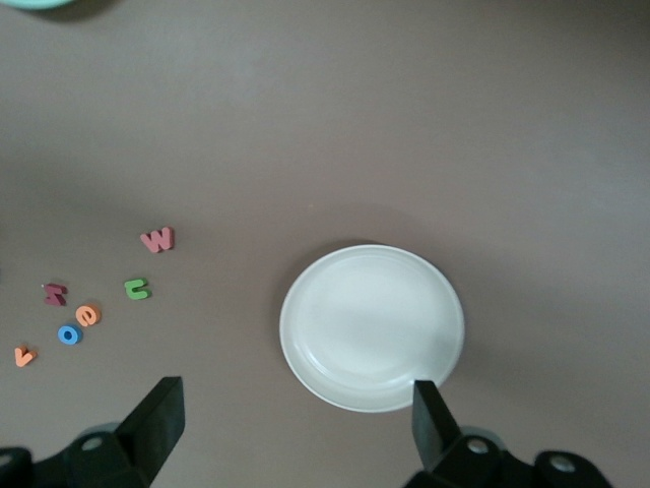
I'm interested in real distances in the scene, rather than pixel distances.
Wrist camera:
Report the point-to-point distance between the point at x=285, y=285 and the point at x=503, y=203.
Around 0.252 m.
More than 0.2 m between the camera and the point at x=503, y=203? Answer yes or no.
Yes.
Which is the more distant of the point at x=283, y=209 and the point at x=67, y=376?
The point at x=67, y=376.
How far is the point at x=580, y=420 from me, looking through this camera?
Around 0.461 m.
distance camera the point at x=514, y=272
Around 0.429 m.
Any idea how far the point at x=117, y=138 is from the point at x=580, y=420?
Around 0.621 m.
